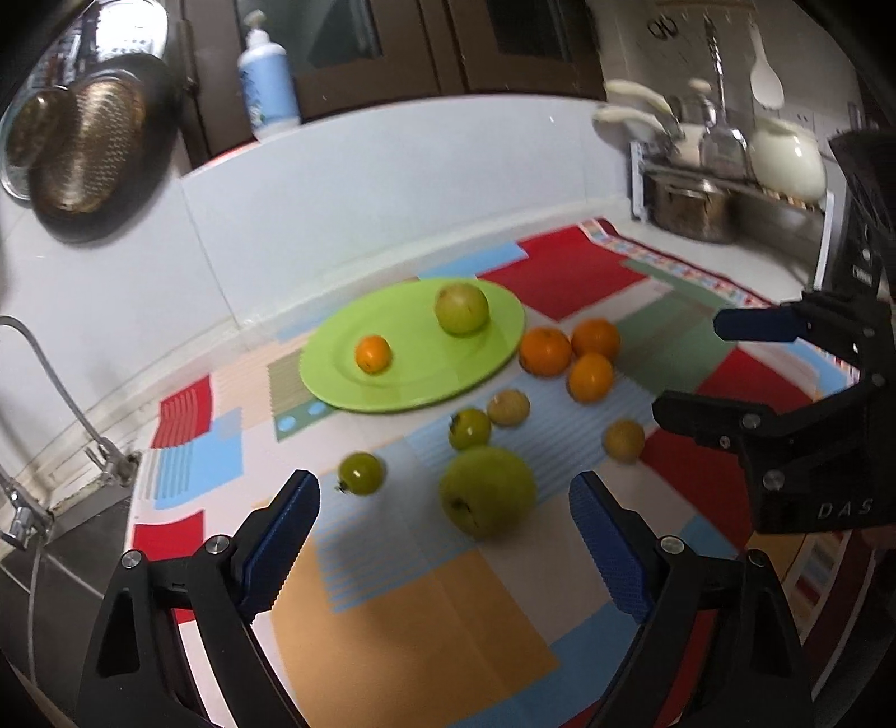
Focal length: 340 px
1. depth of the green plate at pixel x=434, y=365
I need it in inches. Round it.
It's roughly 12 in from the lens.
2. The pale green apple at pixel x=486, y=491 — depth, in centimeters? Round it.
That's 15 cm.
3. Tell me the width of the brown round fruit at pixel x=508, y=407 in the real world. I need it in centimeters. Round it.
Just about 3 cm.
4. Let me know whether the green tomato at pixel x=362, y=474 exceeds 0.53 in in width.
Yes
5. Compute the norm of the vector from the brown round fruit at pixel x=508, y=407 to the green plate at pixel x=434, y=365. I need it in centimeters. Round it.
About 10 cm.
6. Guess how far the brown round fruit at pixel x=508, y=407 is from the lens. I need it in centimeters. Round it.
It's 22 cm away.
